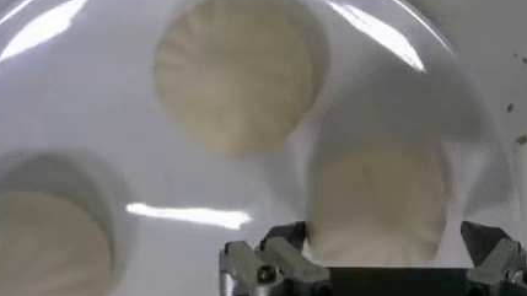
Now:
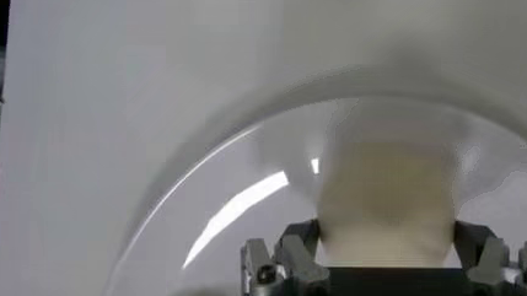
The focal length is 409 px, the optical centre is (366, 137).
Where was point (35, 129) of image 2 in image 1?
out of view
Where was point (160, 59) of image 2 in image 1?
out of view
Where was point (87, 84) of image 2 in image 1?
out of view
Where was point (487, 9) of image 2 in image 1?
out of view
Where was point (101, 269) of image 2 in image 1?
out of view
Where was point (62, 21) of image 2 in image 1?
out of view
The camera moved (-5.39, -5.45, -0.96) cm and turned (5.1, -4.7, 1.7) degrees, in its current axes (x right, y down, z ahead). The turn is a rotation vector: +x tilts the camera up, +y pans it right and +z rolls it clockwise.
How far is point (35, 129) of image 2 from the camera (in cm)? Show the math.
In image 1: out of view, so can't triangulate
Estimated depth ≈ 25.4 cm
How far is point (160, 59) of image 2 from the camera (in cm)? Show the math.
In image 1: out of view, so can't triangulate
Estimated depth ≈ 25.8 cm
